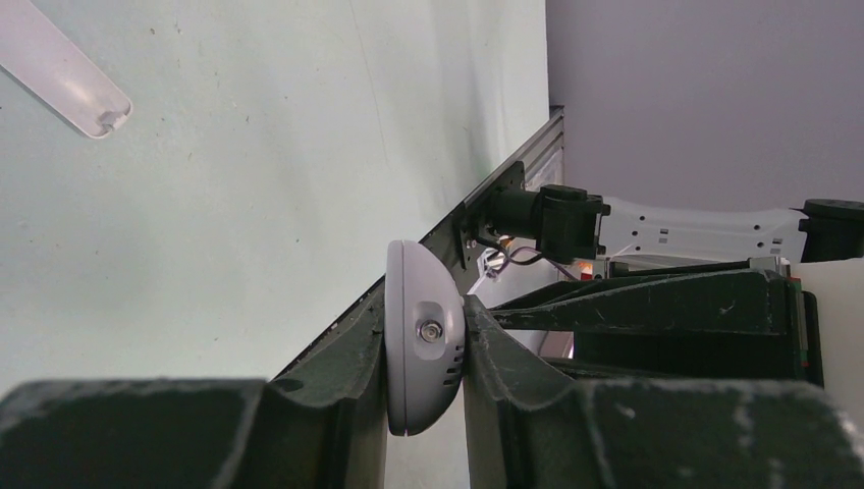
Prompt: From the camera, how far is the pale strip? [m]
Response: 0.196 metres

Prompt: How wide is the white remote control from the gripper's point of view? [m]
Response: 0.018 metres

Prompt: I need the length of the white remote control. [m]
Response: 0.043 metres

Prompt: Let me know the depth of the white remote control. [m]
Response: 0.099 metres

